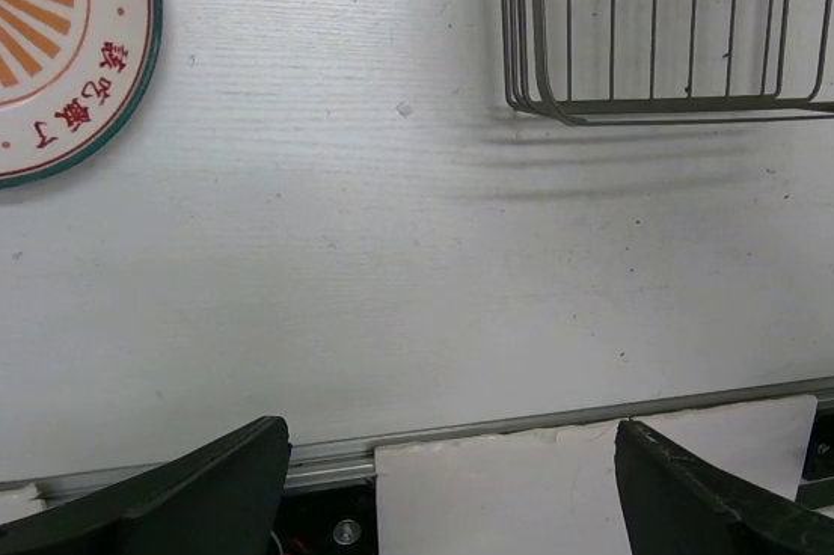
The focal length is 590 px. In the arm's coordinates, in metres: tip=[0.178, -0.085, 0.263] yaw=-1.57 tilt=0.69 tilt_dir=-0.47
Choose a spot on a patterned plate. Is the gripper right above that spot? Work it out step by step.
Patterned plate: at (77, 58)
Where the gripper would land: (324, 289)
Gap right in the picture ≈ -0.118 m
Gap up in the picture ≈ 0.128 m
Picture right, in the arm's axes = (cos(yaw), sin(yaw)) = (cos(-1.57), sin(-1.57)) = (0.001, -1.000)
Picture up, in the arm's axes = (-sin(yaw), cos(yaw)) = (1.000, 0.001)
Move = gap right × picture right + gap up × picture up = -0.118 × (0.001, -1.000) + 0.128 × (1.000, 0.001) = (0.128, 0.118) m
Goal = tip + move = (0.178, -0.085) + (0.128, 0.118) = (0.306, 0.033) m
Distance to move = √(0.128² + 0.118²) = 0.174 m
Lined up (within 0.02 m)? 0.174 ≥ 0.02, so no
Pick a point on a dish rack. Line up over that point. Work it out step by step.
Dish rack: at (590, 62)
Where the gripper would land: (324, 289)
Gap right in the picture ≈ 0.181 m
Gap up in the picture ≈ 0.143 m
Picture right, in the arm's axes = (cos(yaw), sin(yaw)) = (cos(-1.57), sin(-1.57)) = (0.001, -1.000)
Picture up, in the arm's axes = (-sin(yaw), cos(yaw)) = (1.000, 0.001)
Move = gap right × picture right + gap up × picture up = 0.181 × (0.001, -1.000) + 0.143 × (1.000, 0.001) = (0.143, -0.181) m
Goal = tip + move = (0.178, -0.085) + (0.143, -0.181) = (0.321, -0.266) m
Distance to move = √(0.143² + (-0.181)²) = 0.231 m
Already lined up (within 0.02 m)? 0.231 ≥ 0.02, so no
